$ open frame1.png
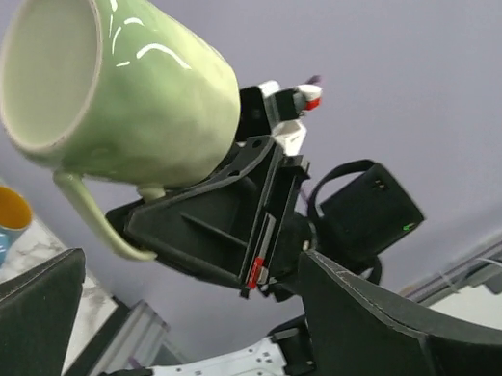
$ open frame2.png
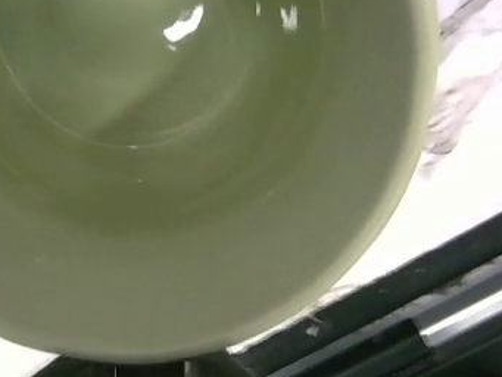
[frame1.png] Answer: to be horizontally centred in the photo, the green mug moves right.
